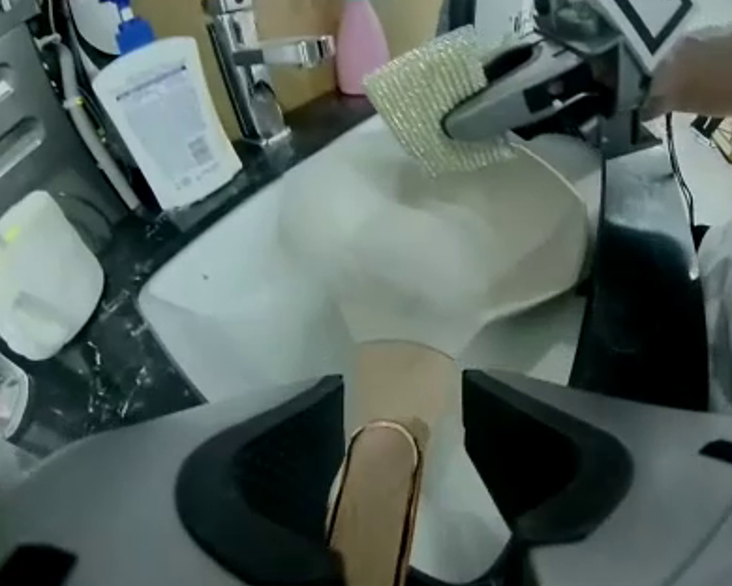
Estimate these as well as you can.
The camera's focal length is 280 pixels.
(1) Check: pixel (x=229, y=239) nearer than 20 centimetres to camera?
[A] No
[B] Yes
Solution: A
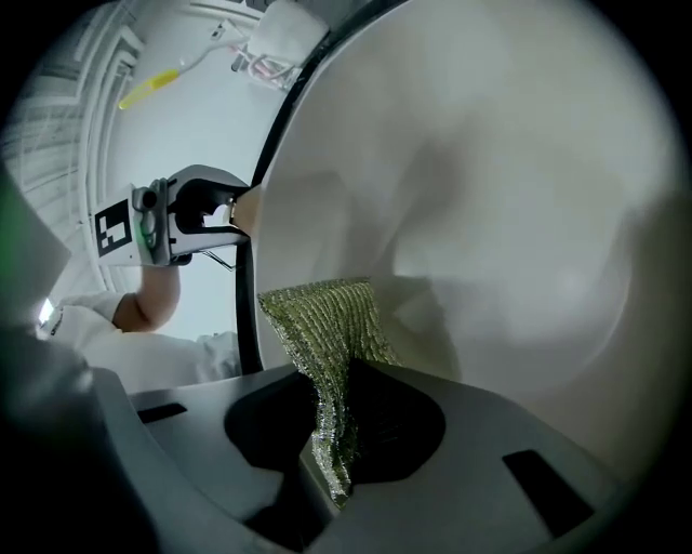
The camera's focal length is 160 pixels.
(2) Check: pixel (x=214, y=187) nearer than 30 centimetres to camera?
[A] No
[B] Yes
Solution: B
